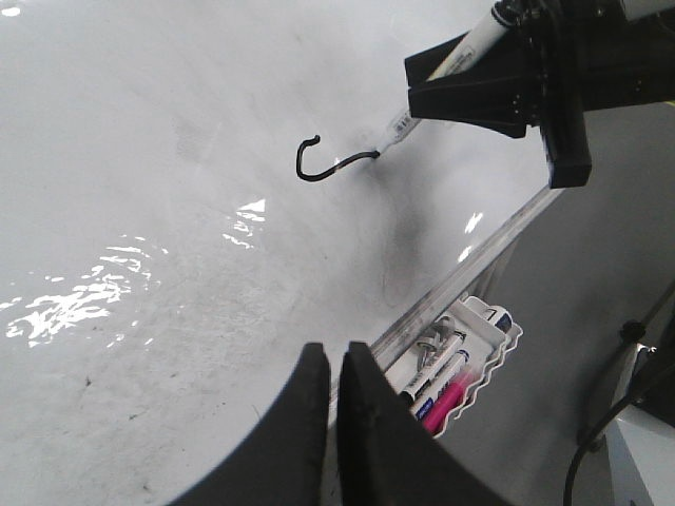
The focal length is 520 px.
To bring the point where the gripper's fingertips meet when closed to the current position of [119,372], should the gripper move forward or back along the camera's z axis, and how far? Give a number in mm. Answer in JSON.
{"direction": "forward", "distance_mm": 120}

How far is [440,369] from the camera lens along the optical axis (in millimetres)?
544

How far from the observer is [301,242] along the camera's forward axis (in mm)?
320

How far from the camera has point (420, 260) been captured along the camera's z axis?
397 millimetres

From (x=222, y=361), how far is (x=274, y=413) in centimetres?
20.0

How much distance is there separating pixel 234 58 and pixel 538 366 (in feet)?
4.741

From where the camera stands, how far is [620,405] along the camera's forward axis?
1.515ft

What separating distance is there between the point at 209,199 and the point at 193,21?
0.099m

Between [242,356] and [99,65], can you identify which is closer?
[99,65]

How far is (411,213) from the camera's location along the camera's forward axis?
1.309ft

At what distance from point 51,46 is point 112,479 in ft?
0.632

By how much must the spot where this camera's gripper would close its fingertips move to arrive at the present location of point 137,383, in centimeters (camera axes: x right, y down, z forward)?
(-9.2, 3.7, 12.5)

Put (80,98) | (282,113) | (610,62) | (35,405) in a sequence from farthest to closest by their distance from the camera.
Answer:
(282,113) → (610,62) → (80,98) → (35,405)

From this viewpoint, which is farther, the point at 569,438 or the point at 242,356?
the point at 569,438

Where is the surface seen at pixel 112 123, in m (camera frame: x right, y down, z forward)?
(-0.108, -0.051, 0.250)

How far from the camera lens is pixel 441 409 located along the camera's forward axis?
505mm

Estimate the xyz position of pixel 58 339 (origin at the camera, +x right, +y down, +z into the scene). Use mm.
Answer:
(-118, 46, 221)

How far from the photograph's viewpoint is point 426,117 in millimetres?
329

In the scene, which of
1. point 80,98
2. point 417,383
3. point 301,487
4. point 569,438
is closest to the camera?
point 301,487

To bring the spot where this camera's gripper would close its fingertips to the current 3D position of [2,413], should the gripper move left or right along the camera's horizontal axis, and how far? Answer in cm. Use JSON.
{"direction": "left", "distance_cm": 13.0}

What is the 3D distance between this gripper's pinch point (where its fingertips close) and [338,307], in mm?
217

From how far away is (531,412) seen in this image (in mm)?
1424

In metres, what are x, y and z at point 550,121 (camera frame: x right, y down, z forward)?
(0.113, -0.059, 0.280)

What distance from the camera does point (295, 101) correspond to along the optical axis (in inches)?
13.11

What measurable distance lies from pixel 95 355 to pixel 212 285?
0.213 ft

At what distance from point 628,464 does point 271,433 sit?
0.488 meters

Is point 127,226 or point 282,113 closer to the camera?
point 127,226
